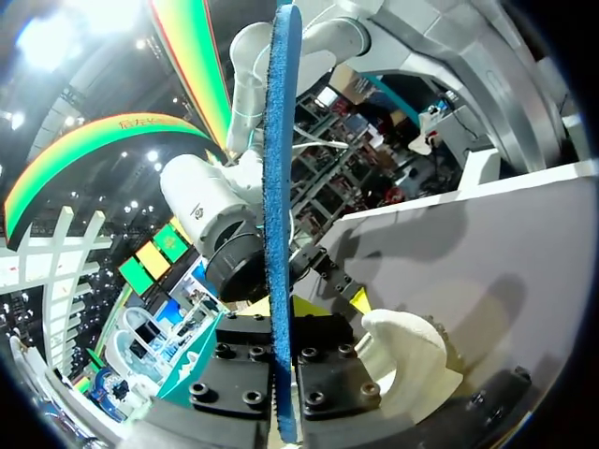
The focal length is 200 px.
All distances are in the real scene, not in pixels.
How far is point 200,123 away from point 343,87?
4.139m

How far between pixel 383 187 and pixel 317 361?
2.862 metres

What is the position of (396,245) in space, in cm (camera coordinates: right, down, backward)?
(22.0, 4.6, -38.0)

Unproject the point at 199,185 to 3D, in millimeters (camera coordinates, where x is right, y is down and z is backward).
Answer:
(-129, -53, -250)

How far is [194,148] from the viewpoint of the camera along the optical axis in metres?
5.090

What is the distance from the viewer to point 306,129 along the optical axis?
7.584 feet

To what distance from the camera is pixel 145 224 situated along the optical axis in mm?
5681

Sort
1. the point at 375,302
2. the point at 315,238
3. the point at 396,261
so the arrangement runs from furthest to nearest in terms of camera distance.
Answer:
the point at 315,238 > the point at 396,261 > the point at 375,302

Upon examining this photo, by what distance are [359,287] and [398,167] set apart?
135.32 inches

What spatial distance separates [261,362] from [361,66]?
627mm

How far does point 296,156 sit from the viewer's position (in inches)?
91.76

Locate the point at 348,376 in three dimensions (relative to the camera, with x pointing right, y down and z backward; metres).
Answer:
(0.020, 0.054, -0.053)

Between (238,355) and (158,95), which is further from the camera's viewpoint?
(158,95)

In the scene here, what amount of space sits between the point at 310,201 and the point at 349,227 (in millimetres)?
1606

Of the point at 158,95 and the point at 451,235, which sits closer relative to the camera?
the point at 451,235

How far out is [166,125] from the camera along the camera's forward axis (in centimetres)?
342.1

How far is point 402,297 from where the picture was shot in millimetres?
254

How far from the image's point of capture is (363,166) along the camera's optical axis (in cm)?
247.0

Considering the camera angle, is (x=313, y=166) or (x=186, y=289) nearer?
(x=313, y=166)

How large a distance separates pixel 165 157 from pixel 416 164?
19.481 ft

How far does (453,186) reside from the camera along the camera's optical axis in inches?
48.17

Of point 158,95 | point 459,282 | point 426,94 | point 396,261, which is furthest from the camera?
point 158,95

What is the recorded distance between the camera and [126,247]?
204.53 inches
